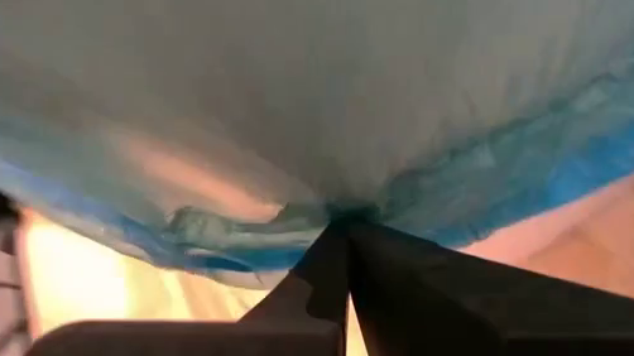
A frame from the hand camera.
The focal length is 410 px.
Say the depth of the spot at x=205, y=191.
142 millimeters
Please estimate how far the spot at x=312, y=317 lies from the spot at x=205, y=191.
92 millimeters
Find the depth of the spot at x=383, y=246.
81 millimeters
which of the spot at x=39, y=322 and the spot at x=320, y=78 does the camera see from farther away
The spot at x=39, y=322
Say whether the spot at x=312, y=317 is located less than 40 millimeters from the camera that shot this. Yes or no?
No
In this picture, how far from the camera is the spot at x=272, y=53?
126 millimeters
